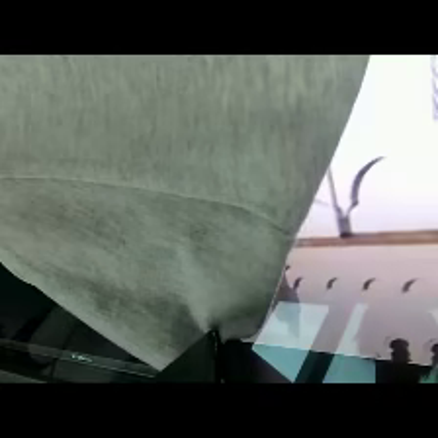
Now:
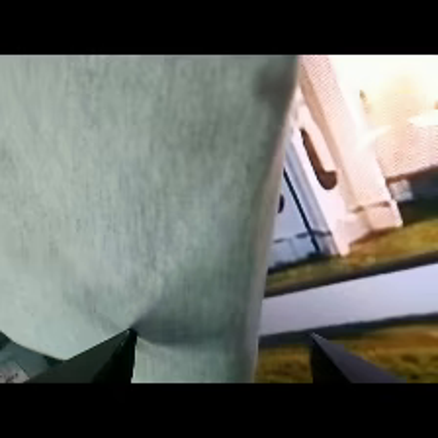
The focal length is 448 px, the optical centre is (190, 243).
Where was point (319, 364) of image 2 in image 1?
on the gripper
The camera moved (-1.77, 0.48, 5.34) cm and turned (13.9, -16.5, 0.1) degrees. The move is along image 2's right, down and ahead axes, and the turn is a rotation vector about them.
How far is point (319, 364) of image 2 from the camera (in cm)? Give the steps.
Match in image 1: it moves with the camera, so can't triangulate
Depth by eye ≈ 17.6 cm
